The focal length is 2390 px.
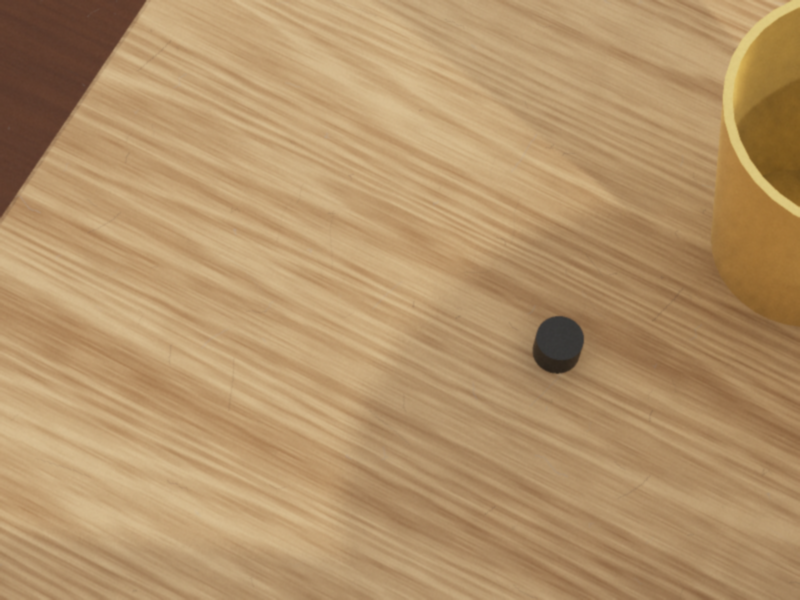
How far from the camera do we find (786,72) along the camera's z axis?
77.5 centimetres

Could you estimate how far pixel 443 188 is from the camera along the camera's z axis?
0.819 metres

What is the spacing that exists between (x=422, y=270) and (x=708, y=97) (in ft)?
0.403

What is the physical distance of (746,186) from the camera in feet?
2.395

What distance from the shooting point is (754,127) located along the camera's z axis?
0.791 meters

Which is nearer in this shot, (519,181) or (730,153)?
(730,153)

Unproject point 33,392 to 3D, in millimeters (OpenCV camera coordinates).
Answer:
(-119, 30, 778)

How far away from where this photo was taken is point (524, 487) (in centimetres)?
77.4

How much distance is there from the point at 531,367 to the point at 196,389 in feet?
0.363

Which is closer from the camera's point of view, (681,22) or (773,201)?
(773,201)

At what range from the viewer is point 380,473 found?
774 mm

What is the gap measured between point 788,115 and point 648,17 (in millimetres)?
79

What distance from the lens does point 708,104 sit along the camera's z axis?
839 millimetres

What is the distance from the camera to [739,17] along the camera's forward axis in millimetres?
855

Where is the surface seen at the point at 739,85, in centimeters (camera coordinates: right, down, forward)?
(10.6, -6.7, 75.1)

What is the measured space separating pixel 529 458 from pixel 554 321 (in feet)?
0.151
